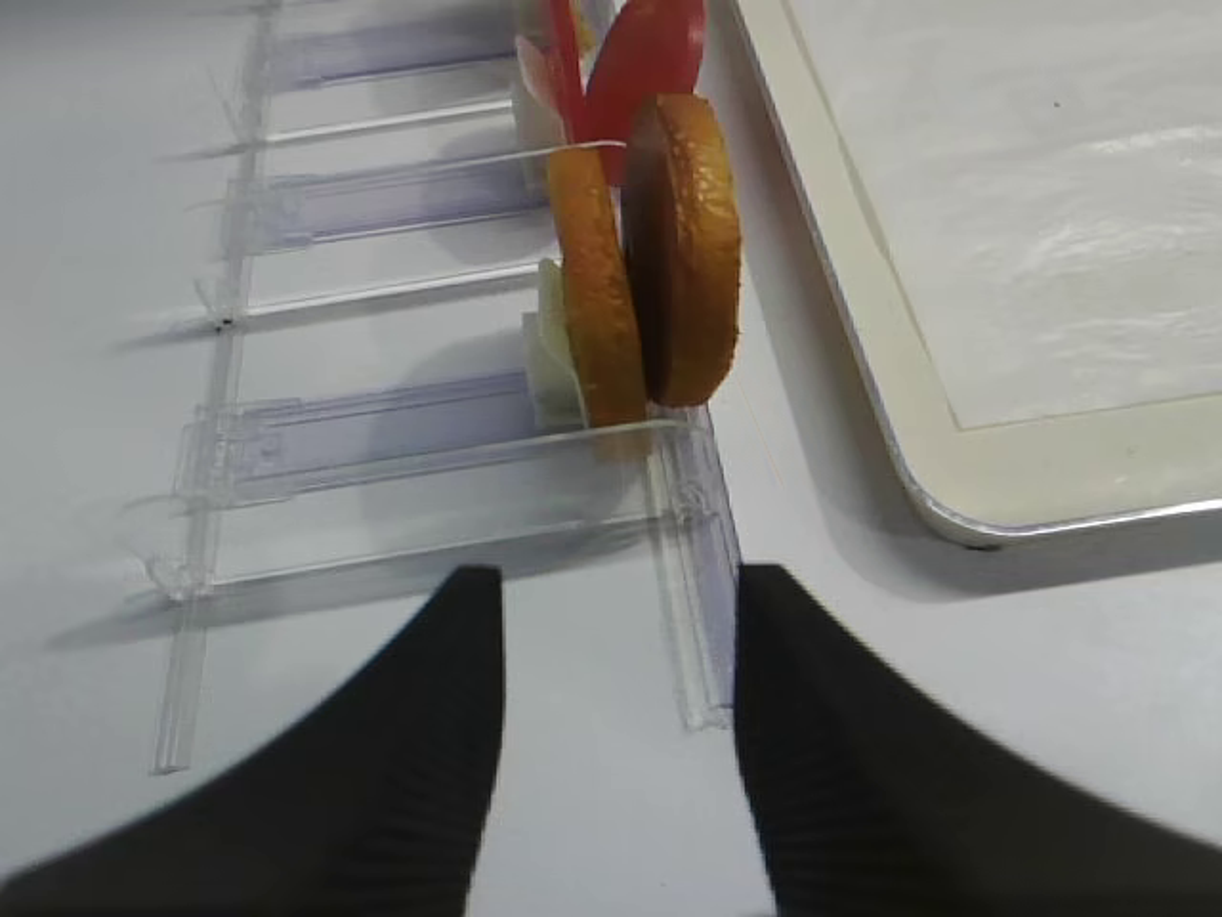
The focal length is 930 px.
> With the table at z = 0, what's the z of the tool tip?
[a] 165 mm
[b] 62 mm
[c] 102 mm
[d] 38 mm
[a]
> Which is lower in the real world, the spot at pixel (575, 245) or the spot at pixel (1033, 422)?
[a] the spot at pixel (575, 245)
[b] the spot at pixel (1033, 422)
[b]
